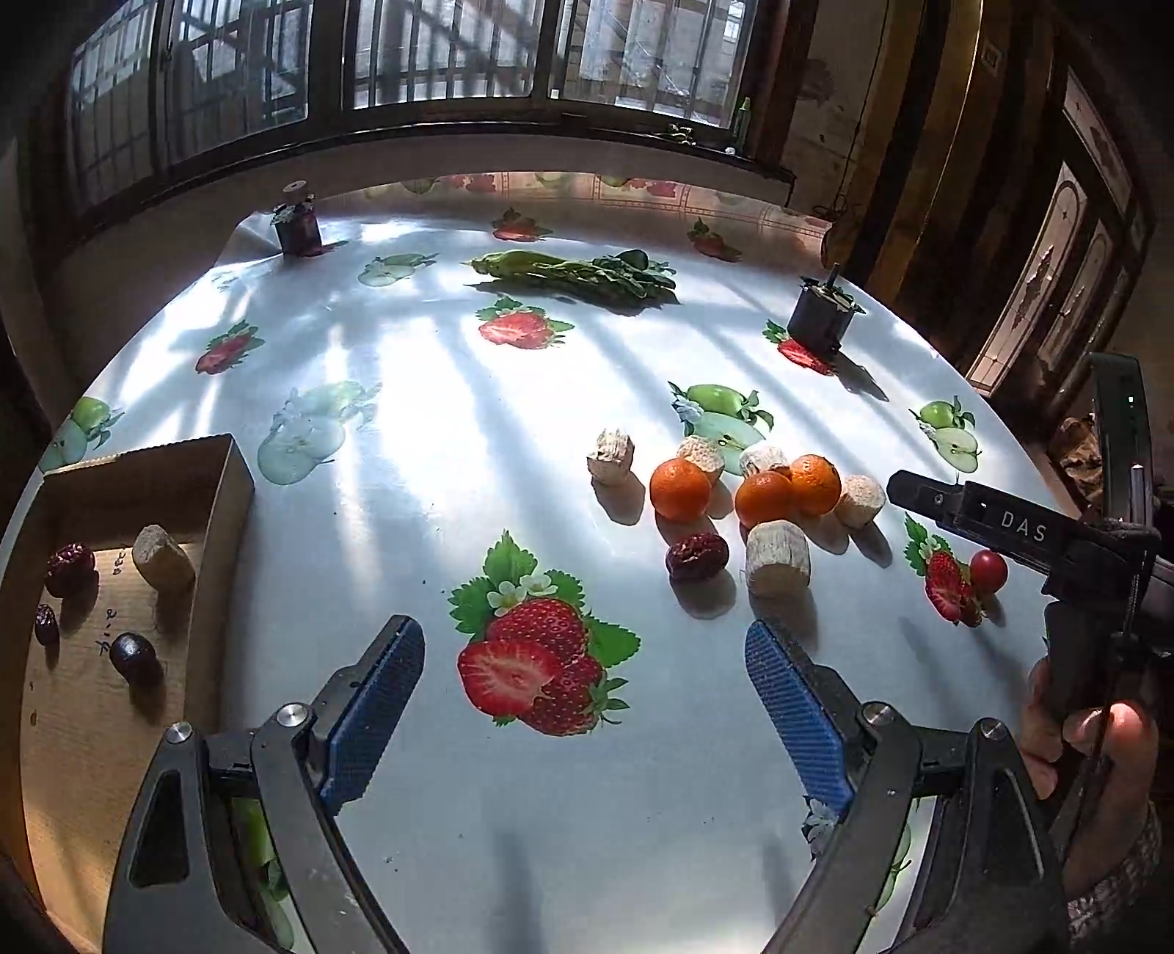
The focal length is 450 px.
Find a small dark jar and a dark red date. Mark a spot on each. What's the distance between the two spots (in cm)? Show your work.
Small dark jar: at (298, 224), depth ≈ 40.4 cm
Dark red date: at (695, 555), depth ≈ 19.5 cm
Difference in the image plane ≈ 54.7 cm
Depth difference = 40.4 − 19.5 = 20.9 cm
Total distance = √(difference in the image plane² + depth difference²) = √(54.7² + 20.9²) = 58.6 cm
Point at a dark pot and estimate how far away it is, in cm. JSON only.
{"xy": [820, 316], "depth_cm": 36.3}
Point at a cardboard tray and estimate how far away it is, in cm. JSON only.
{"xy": [221, 485], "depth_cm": 16.0}
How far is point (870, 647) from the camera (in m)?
0.190
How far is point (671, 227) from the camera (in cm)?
53.7
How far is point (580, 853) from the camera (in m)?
0.123
